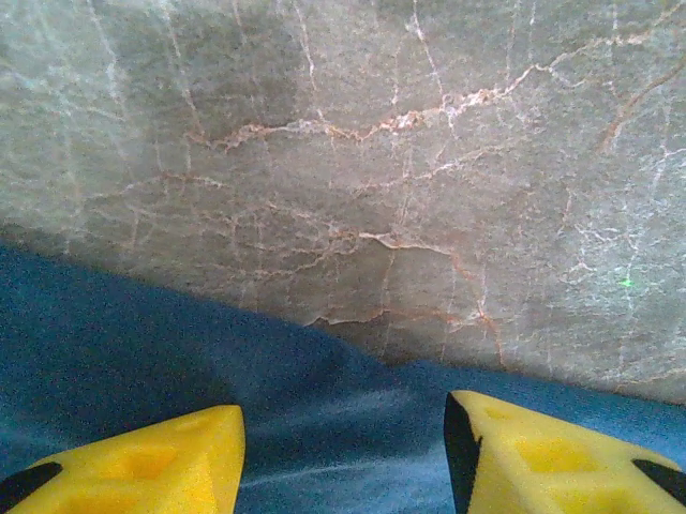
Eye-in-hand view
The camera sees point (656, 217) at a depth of 113 millimetres.
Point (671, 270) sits 122 millimetres from the camera.
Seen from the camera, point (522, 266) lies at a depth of 107 millimetres.
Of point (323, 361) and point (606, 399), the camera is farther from point (606, 399).
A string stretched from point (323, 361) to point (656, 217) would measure 97 millimetres.
